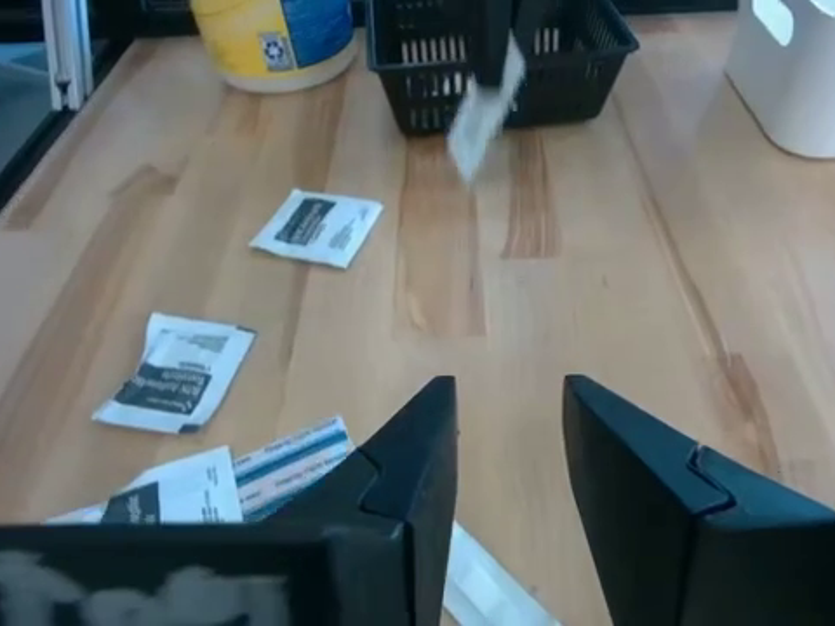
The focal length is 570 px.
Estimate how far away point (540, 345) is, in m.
0.251
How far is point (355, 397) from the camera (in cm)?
23.6
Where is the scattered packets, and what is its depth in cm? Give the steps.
Location: (176, 369)
Edge pixels: (145, 430), (208, 320)
Span in pixels = √((208 - 145)² + (430 - 320)²) = 127 px
Physical span ≈ 5.6 cm
Depth = focal length × physical span / span in pixels = 570 × 5.6 / 127 = 25.1 cm
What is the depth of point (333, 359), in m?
0.249
